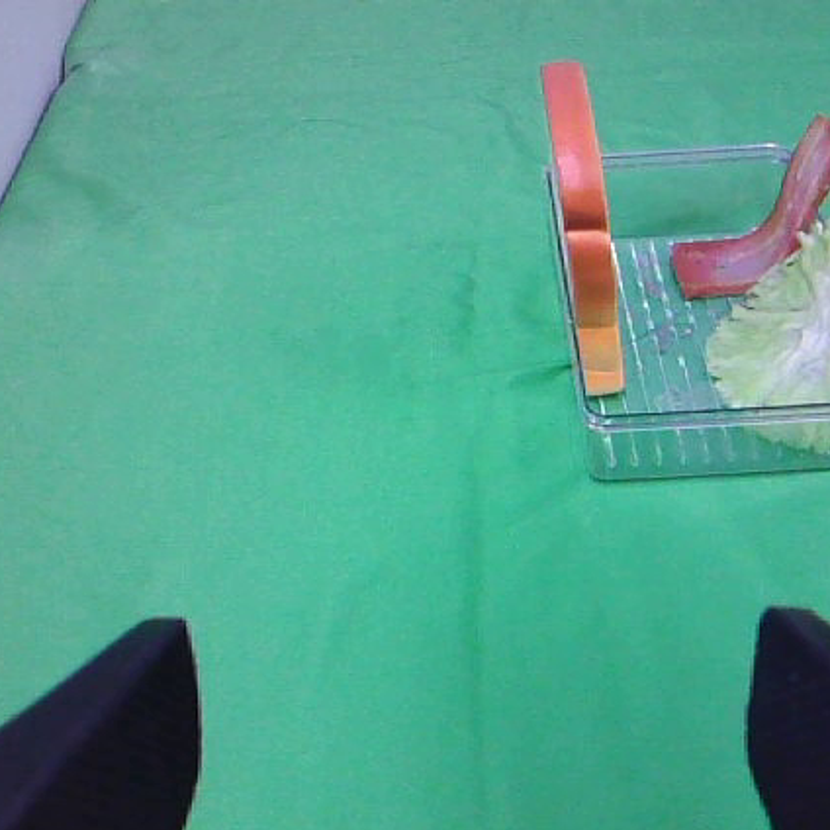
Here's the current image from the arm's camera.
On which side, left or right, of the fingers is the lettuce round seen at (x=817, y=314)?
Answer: Right.
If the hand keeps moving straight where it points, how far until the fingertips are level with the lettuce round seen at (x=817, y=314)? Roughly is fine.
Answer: About 35 centimeters.
